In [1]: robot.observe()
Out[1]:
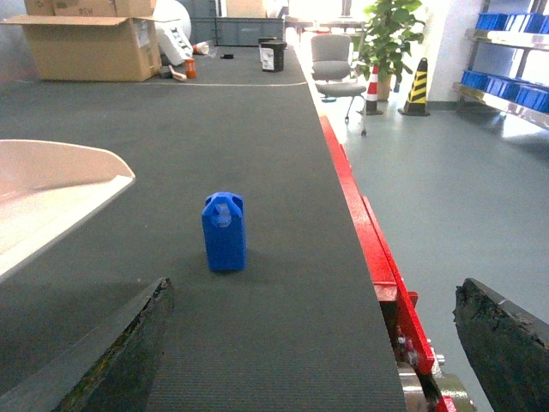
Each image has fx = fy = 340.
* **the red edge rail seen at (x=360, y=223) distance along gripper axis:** 37.4 centimeters.
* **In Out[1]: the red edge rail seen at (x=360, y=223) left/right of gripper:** Right.
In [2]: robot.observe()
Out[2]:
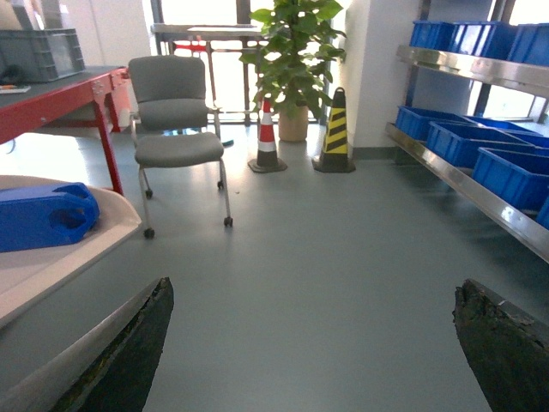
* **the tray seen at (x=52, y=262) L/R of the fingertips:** Left.
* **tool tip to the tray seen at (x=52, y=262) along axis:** 14.0 centimeters.
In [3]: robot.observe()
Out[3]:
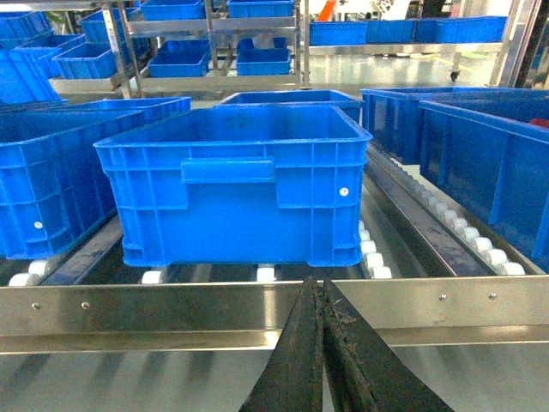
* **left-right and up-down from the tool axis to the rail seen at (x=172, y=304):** 13.7 centimeters to the left, then 21.6 centimeters down.
